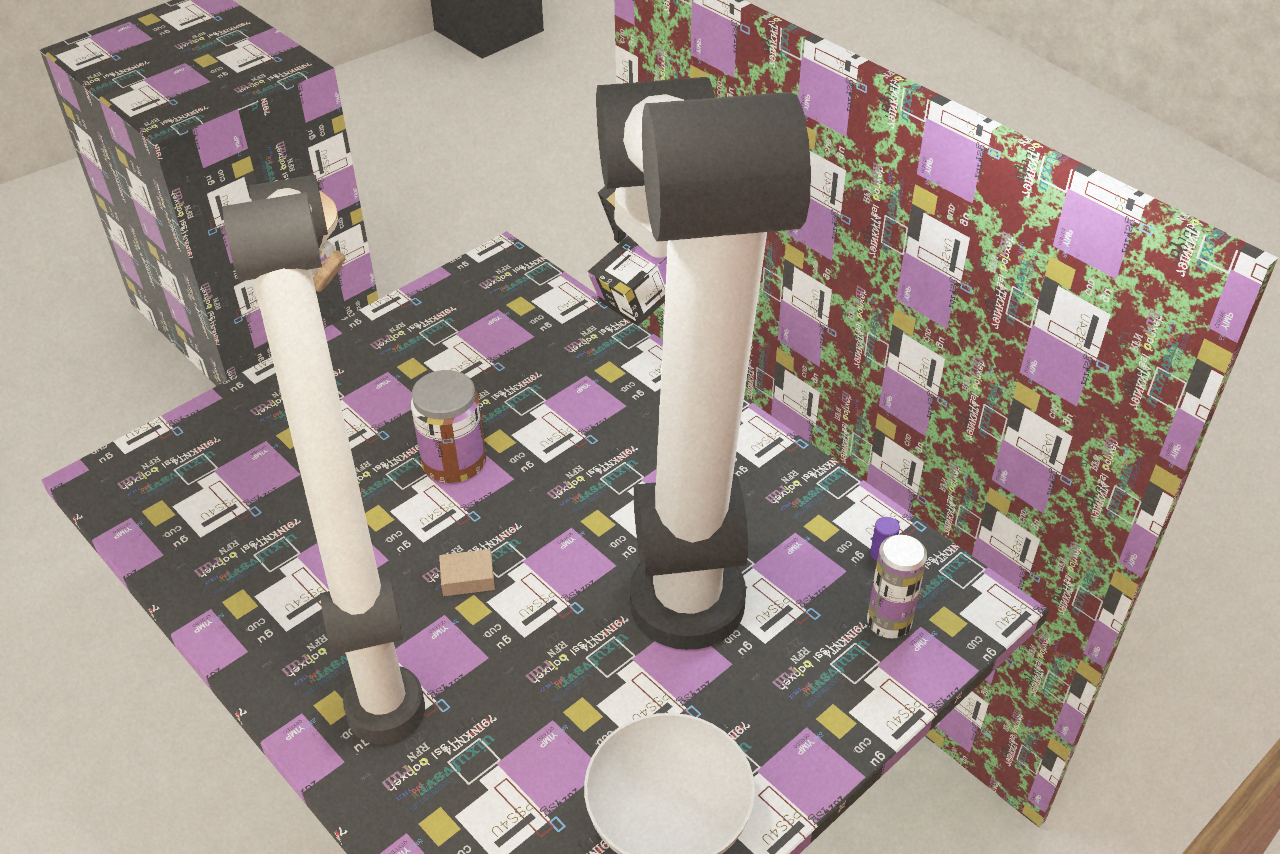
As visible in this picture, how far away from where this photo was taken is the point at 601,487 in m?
1.749

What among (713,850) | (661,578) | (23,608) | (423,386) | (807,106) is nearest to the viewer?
(713,850)

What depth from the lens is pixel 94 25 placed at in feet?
11.860

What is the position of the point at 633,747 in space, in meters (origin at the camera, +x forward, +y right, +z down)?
(1.438, -0.007, 0.345)

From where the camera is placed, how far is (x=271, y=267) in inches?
45.75

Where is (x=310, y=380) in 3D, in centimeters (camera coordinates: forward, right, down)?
(122.2, -30.1, -4.3)

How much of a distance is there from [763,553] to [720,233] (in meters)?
0.706

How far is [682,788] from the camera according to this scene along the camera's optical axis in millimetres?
1434

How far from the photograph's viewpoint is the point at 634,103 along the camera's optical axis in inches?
52.98

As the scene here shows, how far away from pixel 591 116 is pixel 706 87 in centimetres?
263.5

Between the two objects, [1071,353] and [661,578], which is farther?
[1071,353]

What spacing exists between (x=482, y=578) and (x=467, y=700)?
0.520ft

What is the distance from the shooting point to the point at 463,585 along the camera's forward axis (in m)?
1.615

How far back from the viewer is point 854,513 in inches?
67.43

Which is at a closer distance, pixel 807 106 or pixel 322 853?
pixel 807 106

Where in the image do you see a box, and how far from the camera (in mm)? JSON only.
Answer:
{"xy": [466, 572], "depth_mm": 1619}

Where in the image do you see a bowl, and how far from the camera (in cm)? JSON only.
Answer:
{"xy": [669, 787], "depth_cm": 143.5}

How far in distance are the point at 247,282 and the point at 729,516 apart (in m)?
1.785

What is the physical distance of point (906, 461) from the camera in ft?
6.827
